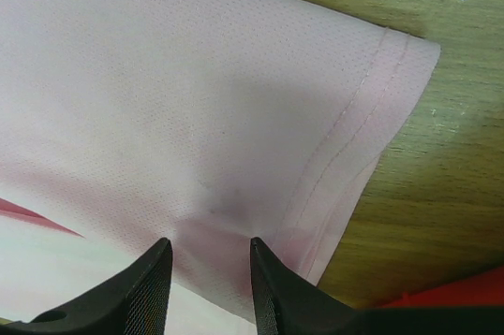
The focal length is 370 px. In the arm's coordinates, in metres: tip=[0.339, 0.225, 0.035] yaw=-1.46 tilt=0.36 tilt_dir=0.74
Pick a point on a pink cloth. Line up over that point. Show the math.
Pink cloth: at (207, 110)
Spot straight below the gripper: (217, 223)
Error right in the image ≈ -0.004 m
Error up in the image ≈ 0.050 m
Image right, in the arm's axes = (cos(yaw), sin(yaw)) = (cos(-1.46), sin(-1.46)) = (0.111, -0.994)
Image up, in the arm's axes = (-sin(yaw), cos(yaw)) = (0.994, 0.111)
Move = error right × image right + error up × image up = -0.004 × (0.111, -0.994) + 0.050 × (0.994, 0.111) = (0.049, 0.010) m
Target = tip + move = (0.339, 0.225) + (0.049, 0.010) = (0.388, 0.235) m
Length of the move = √(0.049² + 0.010²) = 0.050 m
Lined up already (within 0.02 m)? 0.050 ≥ 0.02, so no
